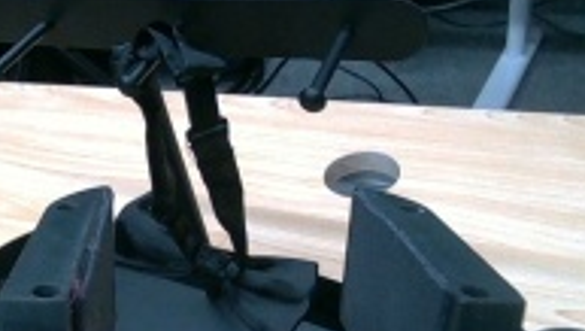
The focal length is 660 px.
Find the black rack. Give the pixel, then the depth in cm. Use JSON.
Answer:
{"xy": [165, 22], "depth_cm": 23.3}

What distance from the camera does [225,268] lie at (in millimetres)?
301

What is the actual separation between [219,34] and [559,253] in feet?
0.758

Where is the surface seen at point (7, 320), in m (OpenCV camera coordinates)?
(-0.031, 0.017, 0.067)

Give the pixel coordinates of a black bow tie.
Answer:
(225, 274)

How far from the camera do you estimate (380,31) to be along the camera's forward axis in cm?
23.1

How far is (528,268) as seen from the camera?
372 mm

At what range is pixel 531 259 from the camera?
0.376m

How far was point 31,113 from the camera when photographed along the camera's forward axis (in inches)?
24.15

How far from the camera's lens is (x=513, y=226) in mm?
399

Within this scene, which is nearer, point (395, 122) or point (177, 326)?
point (177, 326)

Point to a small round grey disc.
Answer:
[362, 174]

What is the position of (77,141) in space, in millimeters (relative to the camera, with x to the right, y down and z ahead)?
(-188, -22, 557)

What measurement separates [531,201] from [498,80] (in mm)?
1247

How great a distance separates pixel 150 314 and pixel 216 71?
20.4cm

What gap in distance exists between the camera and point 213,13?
0.248 meters

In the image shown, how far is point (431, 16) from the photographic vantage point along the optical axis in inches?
76.53

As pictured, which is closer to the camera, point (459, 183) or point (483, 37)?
point (459, 183)

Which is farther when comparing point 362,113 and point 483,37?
point 483,37

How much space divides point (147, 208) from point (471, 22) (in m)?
1.710
